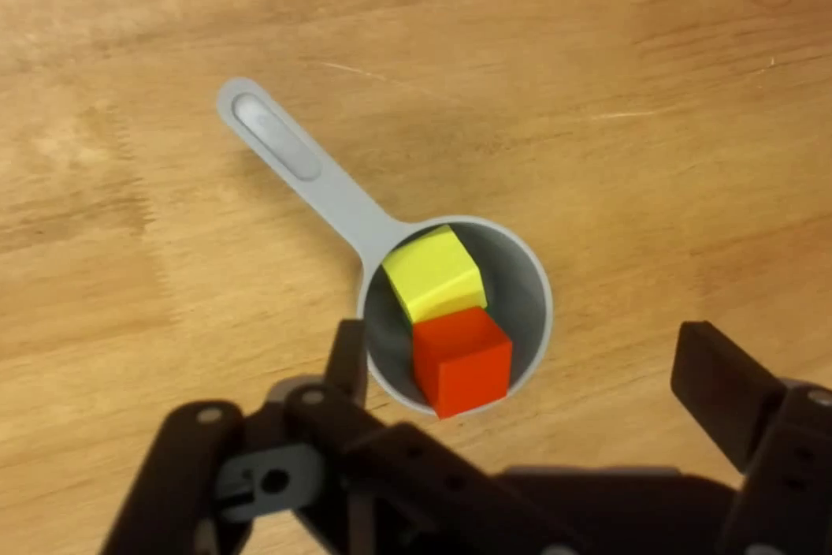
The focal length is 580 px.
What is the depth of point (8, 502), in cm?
27.2
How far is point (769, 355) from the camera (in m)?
0.352
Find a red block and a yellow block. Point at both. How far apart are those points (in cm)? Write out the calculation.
Red block: pixel (460, 340), depth ≈ 23.4 cm
Yellow block: pixel (432, 270), depth ≈ 24.1 cm
Offset in the image plane ≈ 3.1 cm
Depth offset = 24.1 − 23.4 = 0.7 cm
Straight-line distance = √(offset in the image plane² + depth offset²) = √(3.1² + 0.7²) = 3.2 cm
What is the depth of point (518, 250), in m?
0.246
